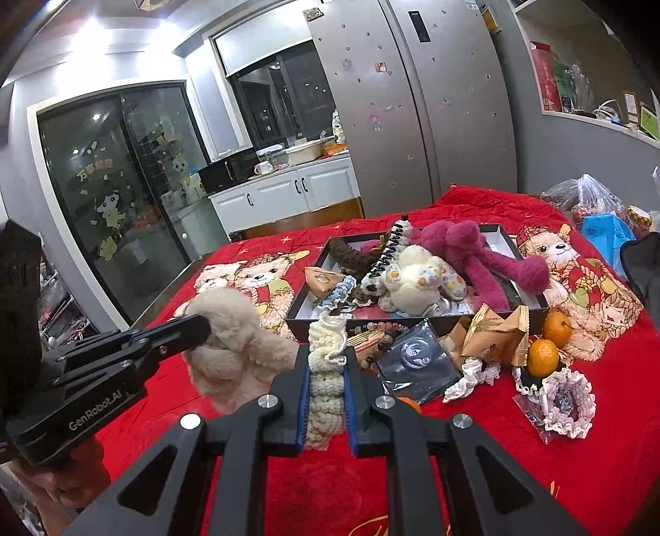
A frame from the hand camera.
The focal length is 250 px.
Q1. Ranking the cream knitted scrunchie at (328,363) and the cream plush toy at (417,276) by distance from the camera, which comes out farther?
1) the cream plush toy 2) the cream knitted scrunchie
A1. 1

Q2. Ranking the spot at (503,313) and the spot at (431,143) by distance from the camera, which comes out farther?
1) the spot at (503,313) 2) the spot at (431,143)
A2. 2

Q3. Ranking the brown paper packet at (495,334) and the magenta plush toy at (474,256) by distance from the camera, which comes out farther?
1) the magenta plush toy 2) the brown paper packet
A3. 1

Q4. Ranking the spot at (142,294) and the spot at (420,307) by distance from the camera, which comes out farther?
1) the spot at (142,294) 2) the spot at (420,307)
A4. 1

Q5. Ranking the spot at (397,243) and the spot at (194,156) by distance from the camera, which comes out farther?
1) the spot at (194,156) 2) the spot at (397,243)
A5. 1

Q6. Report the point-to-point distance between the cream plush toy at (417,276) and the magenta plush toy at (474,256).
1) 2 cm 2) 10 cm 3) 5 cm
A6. 2

